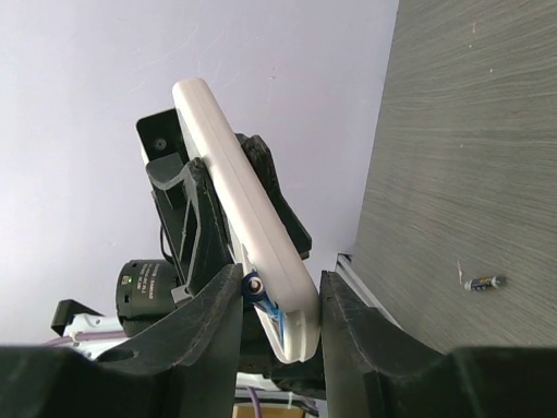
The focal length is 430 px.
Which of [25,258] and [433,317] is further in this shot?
[25,258]

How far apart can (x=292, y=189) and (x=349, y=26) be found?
28.1 cm

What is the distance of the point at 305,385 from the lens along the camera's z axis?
433 millimetres

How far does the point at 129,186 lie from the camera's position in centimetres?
71.4

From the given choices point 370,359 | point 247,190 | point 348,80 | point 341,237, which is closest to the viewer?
point 370,359

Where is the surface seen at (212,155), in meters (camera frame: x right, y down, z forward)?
(-0.026, -0.021, 0.168)

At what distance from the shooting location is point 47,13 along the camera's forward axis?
2.148 ft

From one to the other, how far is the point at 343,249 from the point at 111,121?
0.449 meters

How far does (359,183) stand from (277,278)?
0.639 m

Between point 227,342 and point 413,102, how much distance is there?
0.526m

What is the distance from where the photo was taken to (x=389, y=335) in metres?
0.086

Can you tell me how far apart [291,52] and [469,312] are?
0.501 meters

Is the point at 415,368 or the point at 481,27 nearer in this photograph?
the point at 415,368

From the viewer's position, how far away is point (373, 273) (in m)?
0.612

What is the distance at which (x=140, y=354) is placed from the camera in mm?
74

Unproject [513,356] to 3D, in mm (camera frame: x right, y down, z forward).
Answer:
(19, 12, 34)

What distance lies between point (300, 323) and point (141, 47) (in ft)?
2.138

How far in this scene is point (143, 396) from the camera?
0.130 ft

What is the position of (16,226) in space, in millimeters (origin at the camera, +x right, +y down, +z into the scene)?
(-431, 29, 709)

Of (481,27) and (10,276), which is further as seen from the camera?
(10,276)

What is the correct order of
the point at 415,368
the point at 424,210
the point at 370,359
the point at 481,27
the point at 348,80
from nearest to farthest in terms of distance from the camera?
the point at 415,368, the point at 370,359, the point at 481,27, the point at 424,210, the point at 348,80

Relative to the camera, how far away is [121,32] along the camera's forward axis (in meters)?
0.670

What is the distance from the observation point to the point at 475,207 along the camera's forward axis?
381mm
